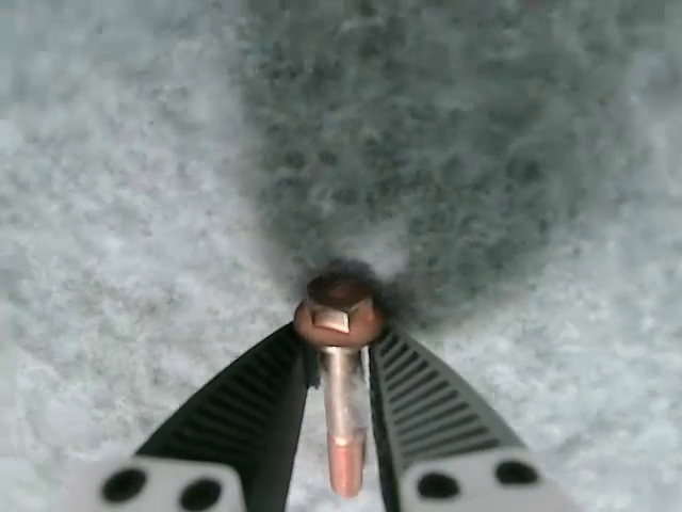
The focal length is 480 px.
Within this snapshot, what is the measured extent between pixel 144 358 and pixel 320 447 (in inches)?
2.56

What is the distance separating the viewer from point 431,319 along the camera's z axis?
12.7 centimetres

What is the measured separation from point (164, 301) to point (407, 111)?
84 millimetres

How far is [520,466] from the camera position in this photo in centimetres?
7.6

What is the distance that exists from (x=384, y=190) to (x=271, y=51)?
3.8cm

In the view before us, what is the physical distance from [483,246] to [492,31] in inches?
1.83

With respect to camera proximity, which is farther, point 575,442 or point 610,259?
point 575,442

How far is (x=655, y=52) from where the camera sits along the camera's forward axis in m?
0.091

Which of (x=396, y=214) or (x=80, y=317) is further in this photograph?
(x=80, y=317)

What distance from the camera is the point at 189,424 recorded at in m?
0.089

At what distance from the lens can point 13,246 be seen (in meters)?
0.132

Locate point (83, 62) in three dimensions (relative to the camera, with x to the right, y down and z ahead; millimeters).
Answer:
(-56, -42, 106)

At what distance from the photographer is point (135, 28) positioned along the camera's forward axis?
0.101 m

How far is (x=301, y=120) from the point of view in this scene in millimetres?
105

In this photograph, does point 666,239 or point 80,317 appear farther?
point 80,317

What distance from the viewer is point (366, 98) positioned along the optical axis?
0.102 metres

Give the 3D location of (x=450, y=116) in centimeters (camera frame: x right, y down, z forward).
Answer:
(2.3, -2.9, 10.1)

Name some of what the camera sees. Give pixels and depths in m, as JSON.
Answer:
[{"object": "copper bolt", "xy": [340, 315], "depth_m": 0.109}]
